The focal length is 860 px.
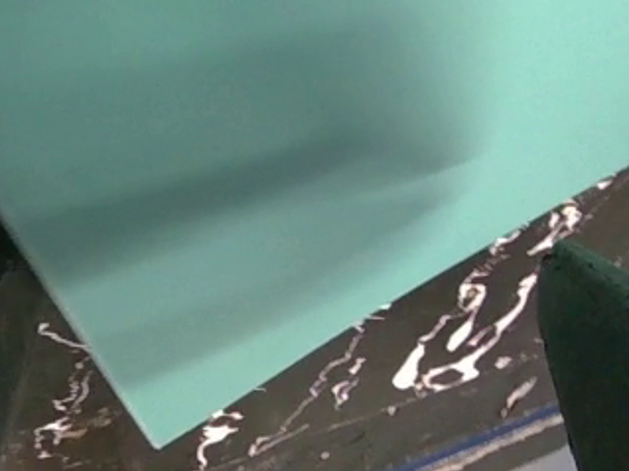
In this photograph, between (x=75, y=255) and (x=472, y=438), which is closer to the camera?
(x=75, y=255)

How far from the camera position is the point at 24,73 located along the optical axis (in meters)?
0.110

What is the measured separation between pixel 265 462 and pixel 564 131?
146mm

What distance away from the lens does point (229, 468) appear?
267 mm

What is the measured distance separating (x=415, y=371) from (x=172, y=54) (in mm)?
174

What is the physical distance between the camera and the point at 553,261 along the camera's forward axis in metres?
0.146

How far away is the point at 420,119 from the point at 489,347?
0.146 m

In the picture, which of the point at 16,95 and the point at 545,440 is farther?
the point at 545,440

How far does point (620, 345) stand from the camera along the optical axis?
0.113m

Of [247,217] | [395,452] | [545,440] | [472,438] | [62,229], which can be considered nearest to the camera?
[62,229]

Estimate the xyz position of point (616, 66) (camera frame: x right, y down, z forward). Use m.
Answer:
(0.064, -0.036, 0.180)

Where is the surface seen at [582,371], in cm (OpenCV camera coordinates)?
(4.0, 2.0, 13.0)

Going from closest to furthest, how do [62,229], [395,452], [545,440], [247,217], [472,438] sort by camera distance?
[62,229], [247,217], [395,452], [472,438], [545,440]

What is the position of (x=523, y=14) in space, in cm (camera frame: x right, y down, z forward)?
(3.8, -4.0, 15.0)

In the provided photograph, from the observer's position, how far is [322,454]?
0.295 metres

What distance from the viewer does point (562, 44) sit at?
0.164 meters

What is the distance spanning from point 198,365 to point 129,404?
0.016m

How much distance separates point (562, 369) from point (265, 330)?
72 mm

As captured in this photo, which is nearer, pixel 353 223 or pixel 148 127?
pixel 148 127

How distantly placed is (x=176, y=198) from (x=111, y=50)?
0.034m

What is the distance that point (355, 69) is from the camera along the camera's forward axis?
0.460ft

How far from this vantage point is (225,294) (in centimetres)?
17.1

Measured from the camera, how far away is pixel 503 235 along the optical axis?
221mm
